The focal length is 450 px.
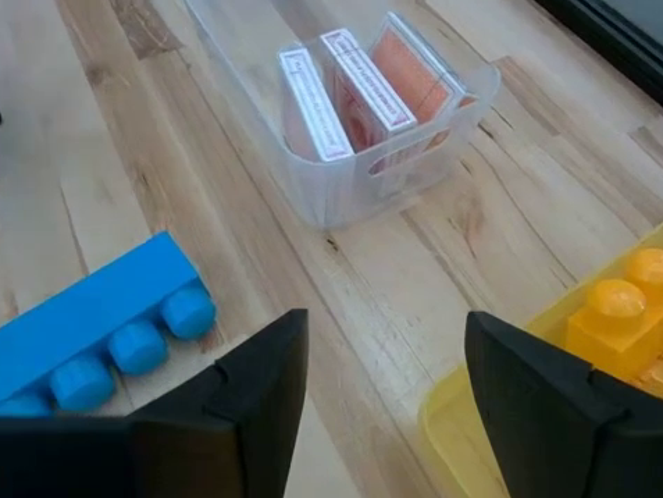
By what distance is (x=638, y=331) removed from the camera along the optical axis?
221mm

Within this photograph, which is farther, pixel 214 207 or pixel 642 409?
pixel 214 207

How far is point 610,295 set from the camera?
0.721ft

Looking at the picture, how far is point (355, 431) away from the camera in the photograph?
9.73 inches

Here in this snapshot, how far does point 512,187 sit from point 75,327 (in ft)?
0.964

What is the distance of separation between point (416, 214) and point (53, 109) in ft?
0.967

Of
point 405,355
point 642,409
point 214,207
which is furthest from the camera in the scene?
point 214,207

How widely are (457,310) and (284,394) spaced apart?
8.60 inches

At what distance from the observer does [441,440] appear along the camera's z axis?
0.244 m

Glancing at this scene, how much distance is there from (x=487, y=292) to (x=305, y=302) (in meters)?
0.116

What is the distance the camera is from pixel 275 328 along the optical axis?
0.093 meters

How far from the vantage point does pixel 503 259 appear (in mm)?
298

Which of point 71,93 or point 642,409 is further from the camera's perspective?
point 71,93

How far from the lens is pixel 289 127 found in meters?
0.305

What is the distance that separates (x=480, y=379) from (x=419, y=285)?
19.5 cm

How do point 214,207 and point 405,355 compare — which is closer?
point 405,355

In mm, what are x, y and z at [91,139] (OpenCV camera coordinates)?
(-181, -82, 347)

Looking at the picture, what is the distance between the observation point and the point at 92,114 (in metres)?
0.359

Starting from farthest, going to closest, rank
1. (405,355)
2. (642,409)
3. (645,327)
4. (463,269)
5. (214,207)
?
1. (214,207)
2. (463,269)
3. (405,355)
4. (645,327)
5. (642,409)

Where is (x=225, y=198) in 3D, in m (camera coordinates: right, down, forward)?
(-0.074, -0.036, 0.321)

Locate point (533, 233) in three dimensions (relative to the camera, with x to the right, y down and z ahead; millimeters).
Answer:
(139, -11, 307)

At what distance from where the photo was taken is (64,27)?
0.410 metres

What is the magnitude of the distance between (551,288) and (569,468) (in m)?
0.248
